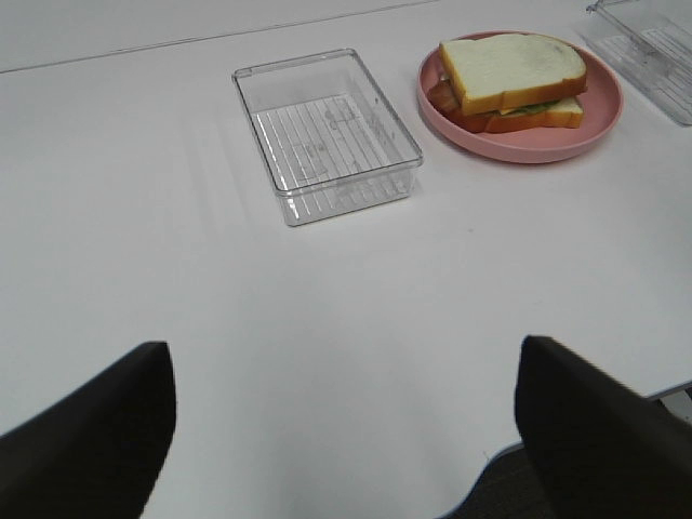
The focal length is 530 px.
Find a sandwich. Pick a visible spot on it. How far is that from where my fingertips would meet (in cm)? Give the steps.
Where the fingertips would meet: at (343, 375), depth ~ 12.1 cm
Sandwich: at (513, 81), depth ~ 52.9 cm
Forward = object depth - fingertip depth = 52.9 - 12.1 = 40.8 cm
Right of the fingertips ~ 16.6 cm
Down from the fingertips ~ -18.3 cm
Straight-line distance = sqrt(forward**2 + right**2 + down**2) = sqrt(40.8**2 + 16.6**2 + (-18.3)**2) = 47.7 cm
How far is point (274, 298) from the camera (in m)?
0.42
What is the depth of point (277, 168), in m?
0.52
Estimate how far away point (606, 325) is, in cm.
40.9
